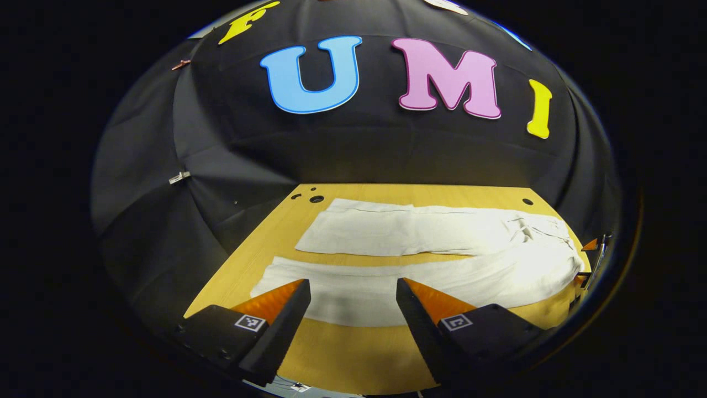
Is it the spot at x=388, y=225 or the white trousers at pixel x=448, y=282 that's closer to the camera?

The white trousers at pixel x=448, y=282

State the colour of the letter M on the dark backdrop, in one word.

Pink

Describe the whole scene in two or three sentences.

A pair of white trousers is spread out sideways on a yellowish wooden table, with a gripper's black and orange fingers reaching in from the bottom. Behind the table hangs a black cloth decorated with large colourful letters. The wide-angle view is rounded, with darkness around its edges.

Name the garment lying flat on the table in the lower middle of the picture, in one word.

Trousers

Range to the spot at x=304, y=189?

0.680 metres

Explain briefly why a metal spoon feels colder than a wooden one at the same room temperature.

Metal conducts heat away from your hand faster than wood does.

